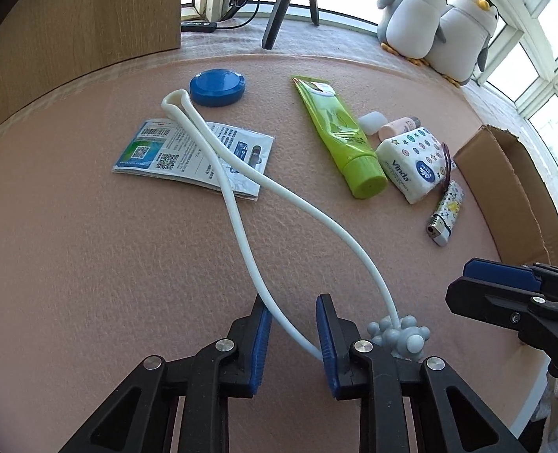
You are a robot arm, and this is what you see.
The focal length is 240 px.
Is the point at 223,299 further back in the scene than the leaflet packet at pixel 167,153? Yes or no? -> no
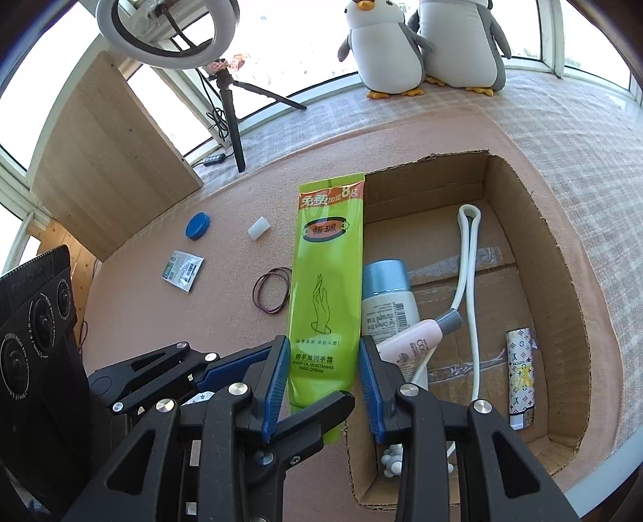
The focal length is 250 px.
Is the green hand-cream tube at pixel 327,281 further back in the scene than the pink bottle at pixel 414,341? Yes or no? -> no
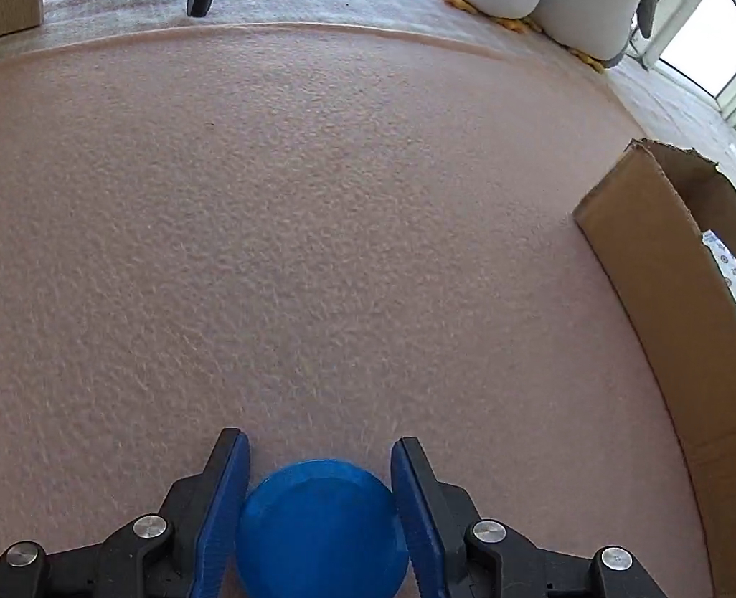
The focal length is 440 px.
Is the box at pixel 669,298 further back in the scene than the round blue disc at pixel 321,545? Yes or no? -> yes
